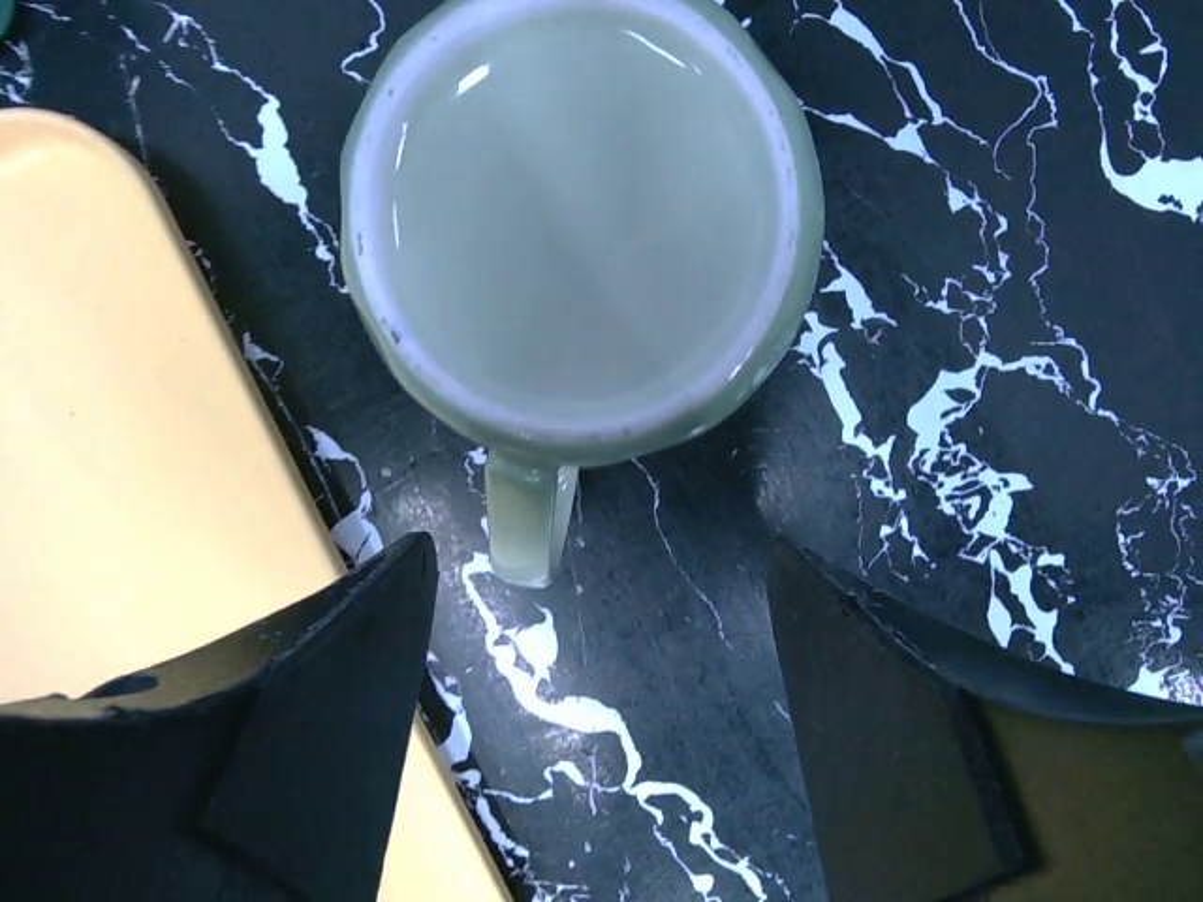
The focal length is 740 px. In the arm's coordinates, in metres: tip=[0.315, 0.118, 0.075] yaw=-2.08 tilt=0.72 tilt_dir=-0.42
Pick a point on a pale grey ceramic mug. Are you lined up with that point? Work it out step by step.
Pale grey ceramic mug: at (583, 192)
Going straight down, the gripper lands at: (620, 492)
Error right in the image ~ 0.001 m
Error up in the image ~ 0.066 m
Image right, in the arm's axes = (cos(yaw), sin(yaw)) = (cos(-2.08), sin(-2.08)) = (-0.487, -0.873)
Image up, in the arm's axes = (-sin(yaw), cos(yaw)) = (0.873, -0.487)
Move = error right * image right + error up * image up = 0.001 * (-0.487, -0.873) + 0.066 * (0.873, -0.487) = (0.057, -0.033) m
Target = tip + move = (0.315, 0.118) + (0.057, -0.033) = (0.372, 0.085) m
Distance to move = sqrt(0.057**2 + (-0.033)**2) = 0.066 m
Lined up (within 0.02 m)? 0.066 >= 0.02, so no
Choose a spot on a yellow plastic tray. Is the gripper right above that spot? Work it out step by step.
Yellow plastic tray: at (160, 525)
Going straight down, the gripper lands at: (620, 492)
Error right in the image ~ -0.136 m
Error up in the image ~ -0.008 m
Image right, in the arm's axes = (cos(yaw), sin(yaw)) = (cos(-2.08), sin(-2.08)) = (-0.487, -0.873)
Image up, in the arm's axes = (-sin(yaw), cos(yaw)) = (0.873, -0.487)
Move = error right * image right + error up * image up = -0.136 * (-0.487, -0.873) + (-0.008) * (0.873, -0.487) = (0.059, 0.123) m
Target = tip + move = (0.315, 0.118) + (0.059, 0.123) = (0.374, 0.241) m
Distance to move = sqrt(0.059**2 + 0.123**2) = 0.136 m
Lined up (within 0.02 m)? 0.136 >= 0.02, so no
